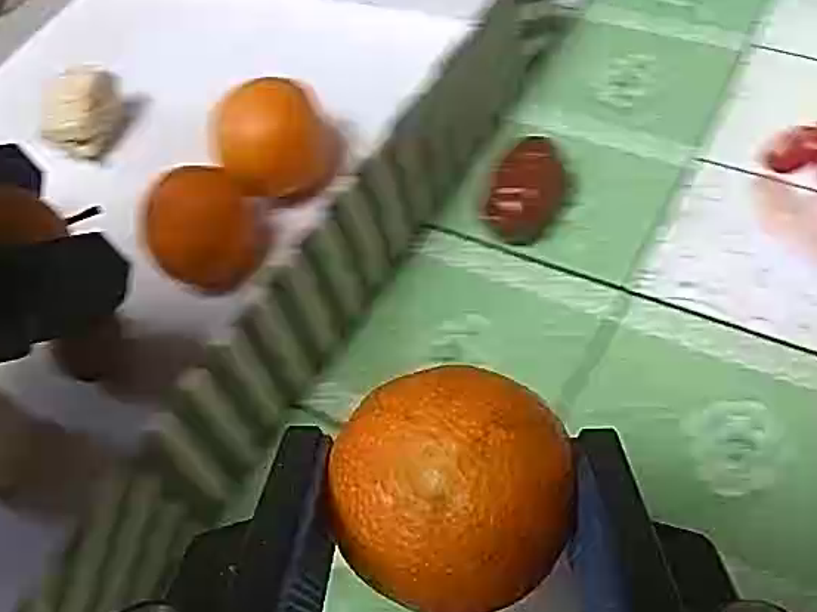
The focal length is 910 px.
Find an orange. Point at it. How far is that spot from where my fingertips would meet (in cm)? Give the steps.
Where the fingertips would meet: pixel (450, 470), depth ~ 12.9 cm
Orange: pixel (448, 467), depth ~ 10.4 cm
Ahead = object depth - fingertip depth = 10.4 - 12.9 = -2.5 cm
Right of the fingertips ~ 0.0 cm
Down from the fingertips ~ -0.8 cm
Straight-line distance = sqrt(ahead**2 + right**2 + down**2) = sqrt((-2.5)**2 + 0.0**2 + (-0.8)**2) = 2.6 cm
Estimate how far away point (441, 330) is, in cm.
21.5
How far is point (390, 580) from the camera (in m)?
0.105
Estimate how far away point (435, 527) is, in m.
0.102
